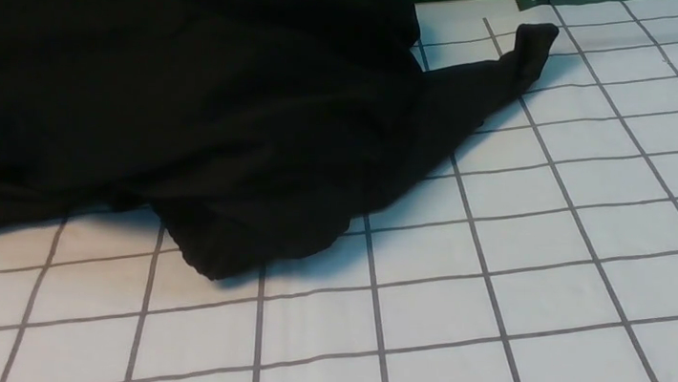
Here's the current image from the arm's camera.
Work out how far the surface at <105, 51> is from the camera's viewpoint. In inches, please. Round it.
15in.

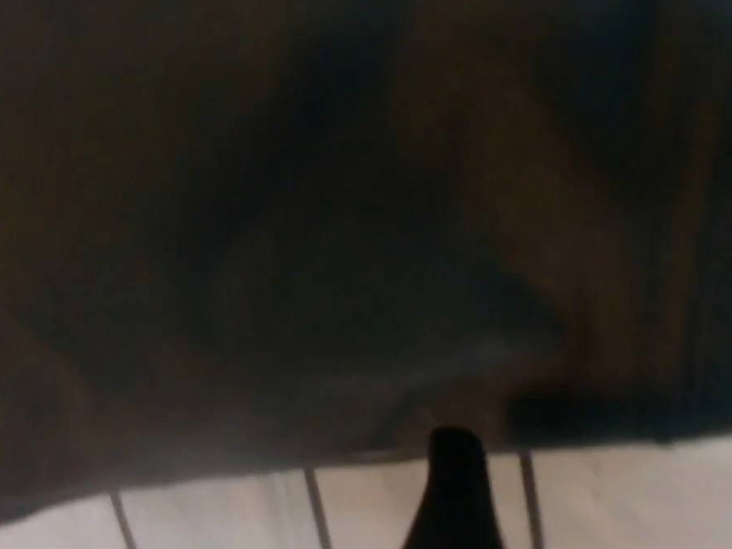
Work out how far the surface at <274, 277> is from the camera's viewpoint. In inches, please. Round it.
6in.

